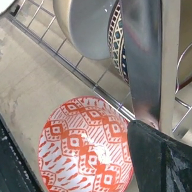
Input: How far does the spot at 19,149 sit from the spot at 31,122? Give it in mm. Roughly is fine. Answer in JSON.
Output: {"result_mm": 46}
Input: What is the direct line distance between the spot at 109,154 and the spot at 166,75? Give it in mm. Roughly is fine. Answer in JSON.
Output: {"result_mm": 219}
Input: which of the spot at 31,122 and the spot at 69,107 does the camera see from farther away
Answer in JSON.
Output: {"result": "spot at 31,122"}
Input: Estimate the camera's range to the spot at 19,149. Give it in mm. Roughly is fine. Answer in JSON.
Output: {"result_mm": 408}
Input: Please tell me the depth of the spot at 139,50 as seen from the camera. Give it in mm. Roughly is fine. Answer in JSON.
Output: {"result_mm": 110}
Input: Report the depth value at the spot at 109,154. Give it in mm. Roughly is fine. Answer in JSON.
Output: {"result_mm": 319}
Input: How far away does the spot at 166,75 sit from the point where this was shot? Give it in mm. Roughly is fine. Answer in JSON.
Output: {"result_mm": 114}
